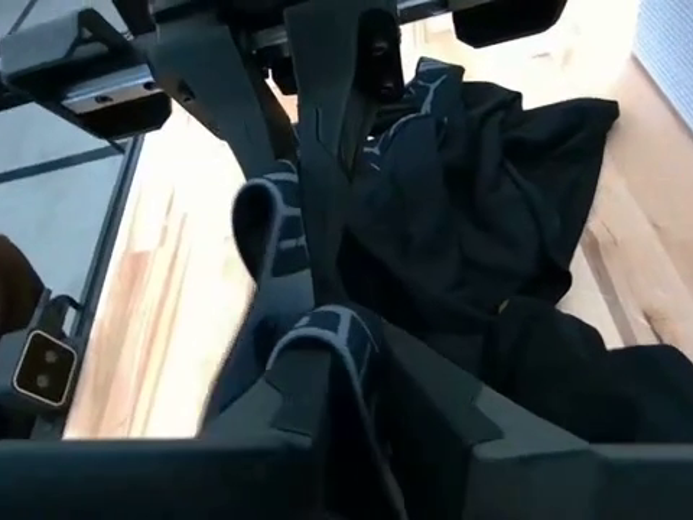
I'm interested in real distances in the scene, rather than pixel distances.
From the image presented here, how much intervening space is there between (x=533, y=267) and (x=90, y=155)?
6.146ft

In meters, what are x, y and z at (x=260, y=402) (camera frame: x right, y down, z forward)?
(-0.012, 0.020, 0.066)

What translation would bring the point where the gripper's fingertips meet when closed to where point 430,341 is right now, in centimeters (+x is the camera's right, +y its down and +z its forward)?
(4.5, 2.8, 16.1)

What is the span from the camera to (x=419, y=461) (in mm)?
77

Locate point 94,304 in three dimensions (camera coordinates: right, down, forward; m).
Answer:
(-0.211, 0.037, 0.373)

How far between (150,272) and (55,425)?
133 mm

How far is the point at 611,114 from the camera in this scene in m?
0.35

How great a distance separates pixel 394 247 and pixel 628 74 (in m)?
0.25

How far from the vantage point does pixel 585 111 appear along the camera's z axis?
34.9 cm

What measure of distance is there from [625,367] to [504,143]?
6.49 inches

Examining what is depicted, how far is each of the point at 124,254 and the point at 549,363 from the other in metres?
0.34

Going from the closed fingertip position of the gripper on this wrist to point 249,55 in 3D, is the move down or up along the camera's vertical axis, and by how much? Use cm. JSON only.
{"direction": "up", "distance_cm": 8.6}

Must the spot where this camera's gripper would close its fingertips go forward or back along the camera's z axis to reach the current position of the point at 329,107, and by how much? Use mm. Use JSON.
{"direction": "forward", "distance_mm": 27}

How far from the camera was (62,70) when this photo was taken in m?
0.16

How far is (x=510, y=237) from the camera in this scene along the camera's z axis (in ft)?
0.94

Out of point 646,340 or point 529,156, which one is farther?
point 529,156

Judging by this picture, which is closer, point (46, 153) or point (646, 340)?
point (646, 340)

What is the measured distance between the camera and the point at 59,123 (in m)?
1.93

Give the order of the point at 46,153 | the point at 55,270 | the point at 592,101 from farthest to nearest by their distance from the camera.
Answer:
the point at 46,153 > the point at 55,270 > the point at 592,101

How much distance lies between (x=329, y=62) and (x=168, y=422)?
0.26 m

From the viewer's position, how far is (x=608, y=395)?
0.23m

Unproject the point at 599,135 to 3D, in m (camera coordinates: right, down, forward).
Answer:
(0.181, -0.090, 0.345)

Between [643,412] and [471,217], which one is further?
[471,217]

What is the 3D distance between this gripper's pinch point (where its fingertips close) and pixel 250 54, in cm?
10.4

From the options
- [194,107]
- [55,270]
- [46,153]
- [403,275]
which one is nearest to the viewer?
[194,107]

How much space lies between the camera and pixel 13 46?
14.3cm

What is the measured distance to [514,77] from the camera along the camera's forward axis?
0.42 metres
